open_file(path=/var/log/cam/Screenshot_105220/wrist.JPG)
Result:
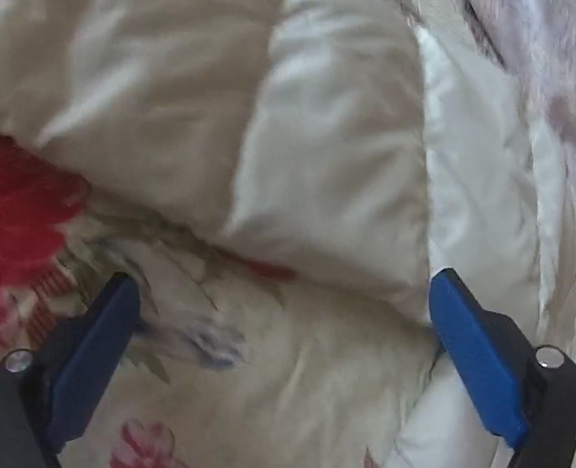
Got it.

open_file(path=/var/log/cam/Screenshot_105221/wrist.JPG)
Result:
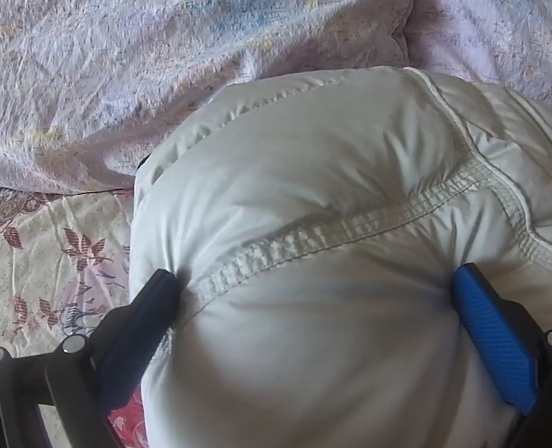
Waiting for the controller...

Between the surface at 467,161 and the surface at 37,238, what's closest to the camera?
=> surface at 467,161
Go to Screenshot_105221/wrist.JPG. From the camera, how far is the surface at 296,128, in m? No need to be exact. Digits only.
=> 0.12
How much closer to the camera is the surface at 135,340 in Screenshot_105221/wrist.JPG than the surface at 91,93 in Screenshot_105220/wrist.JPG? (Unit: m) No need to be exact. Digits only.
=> 0.03
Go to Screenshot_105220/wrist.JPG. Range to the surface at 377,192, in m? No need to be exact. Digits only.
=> 0.17
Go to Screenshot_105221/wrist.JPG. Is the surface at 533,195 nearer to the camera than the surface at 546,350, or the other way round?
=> surface at 546,350
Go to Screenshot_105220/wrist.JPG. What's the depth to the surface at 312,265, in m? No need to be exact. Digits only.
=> 0.16
